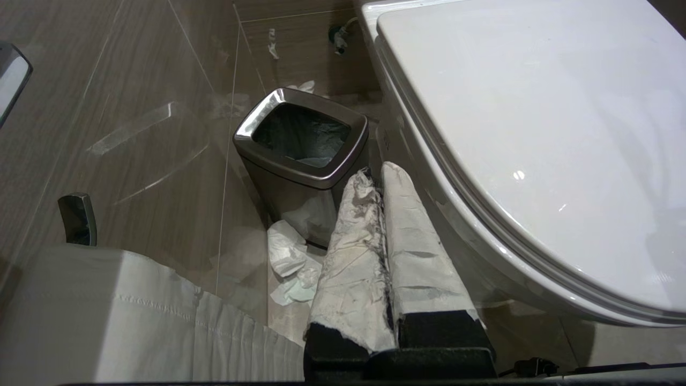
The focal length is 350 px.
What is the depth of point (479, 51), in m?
0.49
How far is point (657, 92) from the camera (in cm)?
42.2
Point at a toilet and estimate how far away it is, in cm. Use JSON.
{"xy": [532, 127], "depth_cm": 41.5}
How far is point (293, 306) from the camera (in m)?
0.76
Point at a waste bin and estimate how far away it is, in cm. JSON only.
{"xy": [301, 134], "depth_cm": 76.8}
